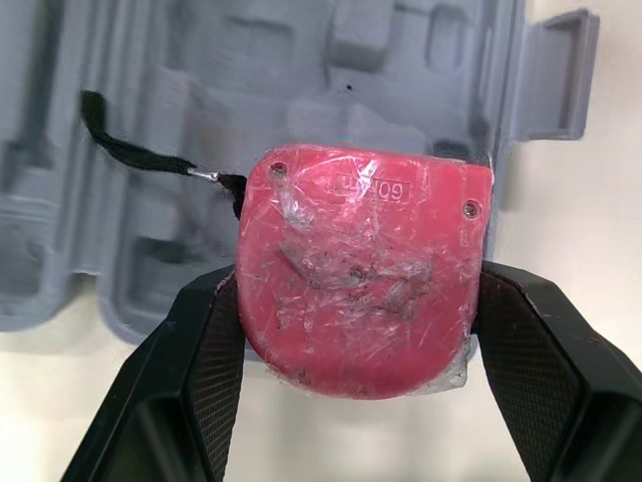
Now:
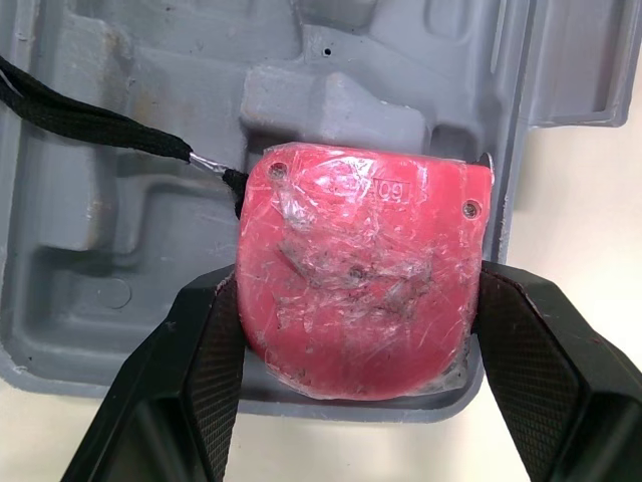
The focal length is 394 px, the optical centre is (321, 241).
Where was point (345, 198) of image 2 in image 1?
moved
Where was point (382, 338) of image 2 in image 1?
moved
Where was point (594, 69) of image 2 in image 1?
[558, 96]
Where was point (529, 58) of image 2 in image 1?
[508, 88]
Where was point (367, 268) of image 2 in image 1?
moved
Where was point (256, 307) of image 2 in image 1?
moved
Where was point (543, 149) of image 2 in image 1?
[529, 159]
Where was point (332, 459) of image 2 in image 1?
[356, 416]
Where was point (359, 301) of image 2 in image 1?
moved
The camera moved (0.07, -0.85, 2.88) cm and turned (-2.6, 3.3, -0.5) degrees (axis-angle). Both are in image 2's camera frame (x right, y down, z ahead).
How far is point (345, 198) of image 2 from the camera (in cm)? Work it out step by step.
Same point in image 1: it moved, so can't triangulate
Depth by eye ≈ 8.7 cm
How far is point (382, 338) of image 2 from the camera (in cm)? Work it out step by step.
Same point in image 1: it moved, so can't triangulate
Depth by eye ≈ 8.4 cm
